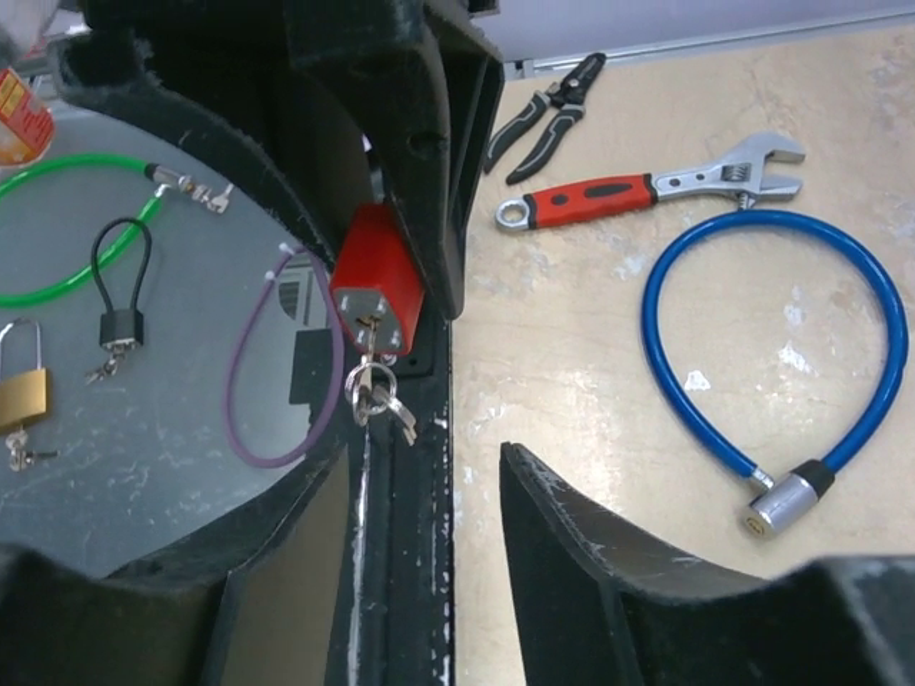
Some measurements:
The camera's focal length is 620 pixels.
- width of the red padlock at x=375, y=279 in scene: 2.5 cm
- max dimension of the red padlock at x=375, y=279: 3.8 cm
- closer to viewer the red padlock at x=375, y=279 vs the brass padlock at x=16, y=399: the red padlock
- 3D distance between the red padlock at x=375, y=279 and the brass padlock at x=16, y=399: 50.1 cm
